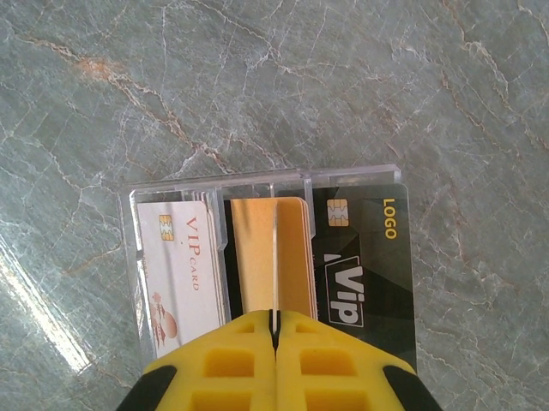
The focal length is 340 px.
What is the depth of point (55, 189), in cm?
16.2
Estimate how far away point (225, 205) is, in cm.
13.4
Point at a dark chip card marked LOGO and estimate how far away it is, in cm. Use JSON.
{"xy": [344, 273], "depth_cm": 13.5}
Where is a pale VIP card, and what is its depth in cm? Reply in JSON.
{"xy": [185, 312], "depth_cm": 14.4}
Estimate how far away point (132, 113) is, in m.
0.165
